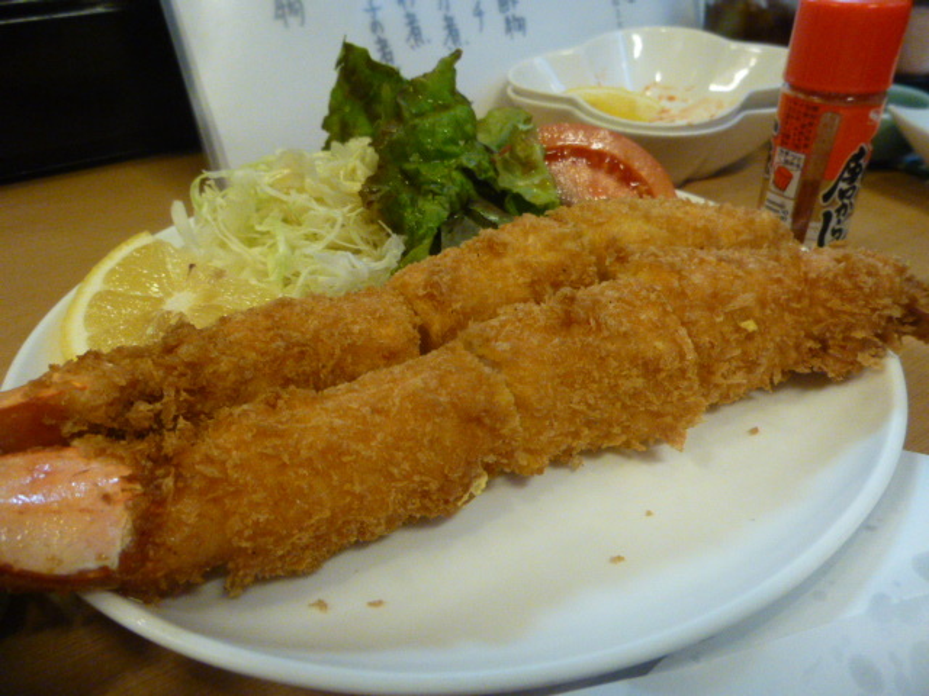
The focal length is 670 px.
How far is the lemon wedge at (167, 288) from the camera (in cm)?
19.5
